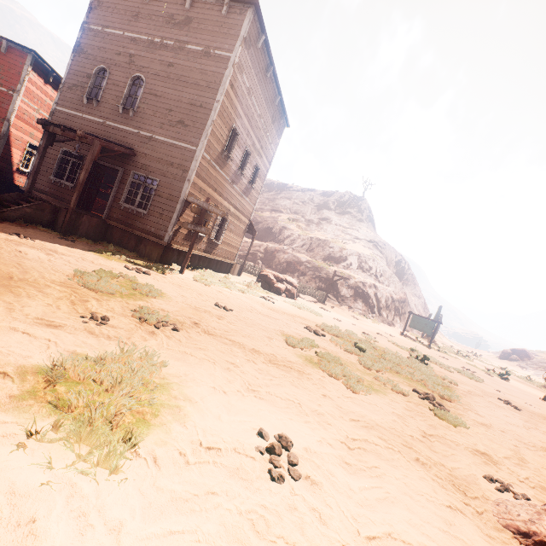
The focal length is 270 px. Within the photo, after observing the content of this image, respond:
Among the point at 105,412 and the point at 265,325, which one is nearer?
the point at 105,412

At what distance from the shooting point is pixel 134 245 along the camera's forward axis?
1156cm

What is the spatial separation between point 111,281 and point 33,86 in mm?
14022

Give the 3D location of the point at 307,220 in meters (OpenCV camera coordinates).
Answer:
(5.49, -8.34, 43.38)

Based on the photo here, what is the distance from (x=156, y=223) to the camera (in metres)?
11.3

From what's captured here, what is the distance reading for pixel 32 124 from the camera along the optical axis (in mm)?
14016

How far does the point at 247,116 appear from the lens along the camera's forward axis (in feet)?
44.6

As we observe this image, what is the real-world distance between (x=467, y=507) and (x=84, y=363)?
14.4ft

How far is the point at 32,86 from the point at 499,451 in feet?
71.4

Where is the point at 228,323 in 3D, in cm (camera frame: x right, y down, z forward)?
(-110, 125, 673)

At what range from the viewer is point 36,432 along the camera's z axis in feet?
6.22

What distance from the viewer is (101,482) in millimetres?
1747

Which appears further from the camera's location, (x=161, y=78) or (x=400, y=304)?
(x=400, y=304)

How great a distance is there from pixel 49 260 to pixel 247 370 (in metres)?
5.33

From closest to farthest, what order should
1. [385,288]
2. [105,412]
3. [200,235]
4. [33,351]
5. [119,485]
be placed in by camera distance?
1. [119,485]
2. [105,412]
3. [33,351]
4. [200,235]
5. [385,288]

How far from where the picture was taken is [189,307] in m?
6.94

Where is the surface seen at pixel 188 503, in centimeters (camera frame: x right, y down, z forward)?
(-57, 155, 184)

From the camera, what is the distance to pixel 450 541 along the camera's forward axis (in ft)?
7.71

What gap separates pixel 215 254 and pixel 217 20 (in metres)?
10.4

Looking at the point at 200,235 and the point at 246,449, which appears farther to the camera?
the point at 200,235

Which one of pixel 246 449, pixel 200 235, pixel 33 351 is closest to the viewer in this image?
pixel 246 449

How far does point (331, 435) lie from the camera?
332 cm

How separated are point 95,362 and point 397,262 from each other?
168ft
